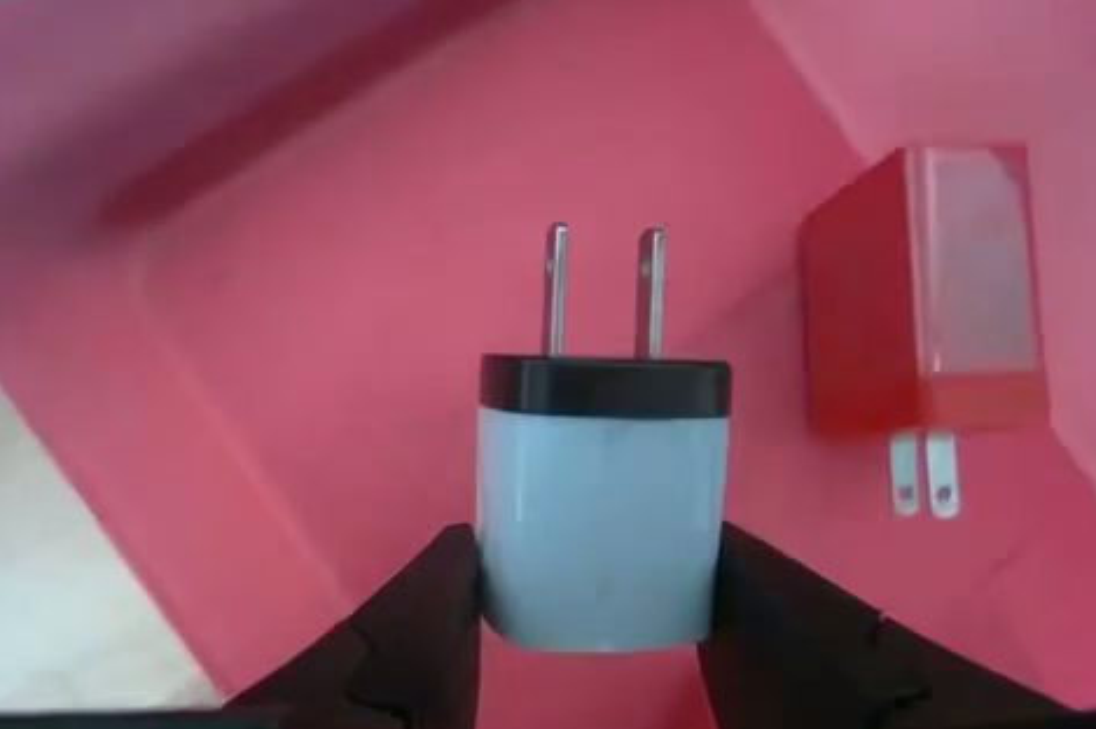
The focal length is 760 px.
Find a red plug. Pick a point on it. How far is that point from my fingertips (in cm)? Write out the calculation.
Where the fingertips would meet: pixel (596, 557), depth ≈ 11.0 cm
Red plug: pixel (919, 244), depth ≈ 14.1 cm
Ahead = object depth - fingertip depth = 14.1 - 11.0 = 3.1 cm
Right of the fingertips ≈ 6.4 cm
Down from the fingertips ≈ -5.3 cm
Total distance = √(ahead² + right² + down²) = √(3.1² + 6.4² + (-5.3)²) = 8.9 cm
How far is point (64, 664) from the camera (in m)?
0.167
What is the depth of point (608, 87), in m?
0.184
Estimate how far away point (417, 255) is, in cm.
17.8
